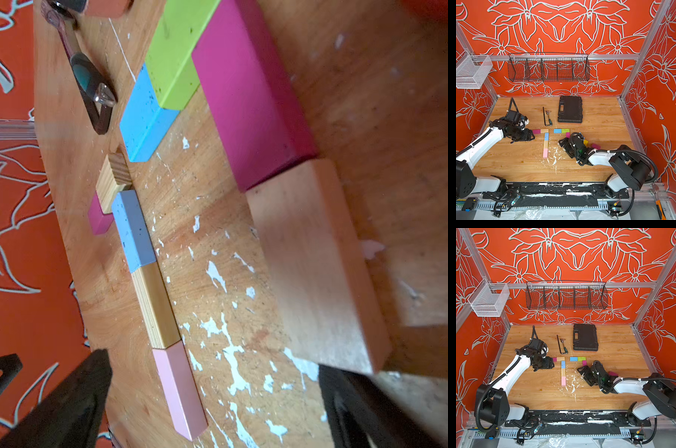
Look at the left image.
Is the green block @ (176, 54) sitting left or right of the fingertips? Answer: left
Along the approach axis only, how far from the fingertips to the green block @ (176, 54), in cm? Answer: 7.0 centimetres
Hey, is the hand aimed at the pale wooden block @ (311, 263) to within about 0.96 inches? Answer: no
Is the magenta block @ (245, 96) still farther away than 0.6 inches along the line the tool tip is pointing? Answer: yes
